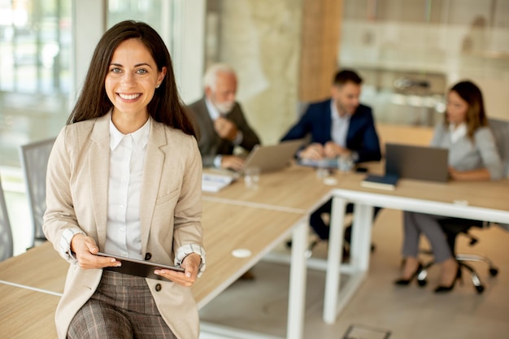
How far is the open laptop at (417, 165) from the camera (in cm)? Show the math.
Endpoints: (385, 159), (447, 165)
Actual size ~ 37.5 cm
Apparent size = sqrt((447 - 385)**2 + (165 - 159)**2) = 62 px
Focal length ~ 730 px
Depth = focal length * actual size / apparent size = 730 * 37.5 / 62 = 441.5 cm
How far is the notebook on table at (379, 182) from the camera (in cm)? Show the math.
Endpoints: (362, 180), (396, 184)
Actual size ~ 20.0 cm
Apparent size = sqrt((396 - 362)**2 + (184 - 180)**2) = 34 px
Depth = focal length * actual size / apparent size = 730 * 20.0 / 34 = 429.4 cm
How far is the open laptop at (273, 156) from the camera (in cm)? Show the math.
Endpoints: (243, 168), (303, 139)
Actual size ~ 39.5 cm
Apparent size = sqrt((303 - 243)**2 + (168 - 139)**2) = 67 px
Depth = focal length * actual size / apparent size = 730 * 39.5 / 67 = 430.4 cm
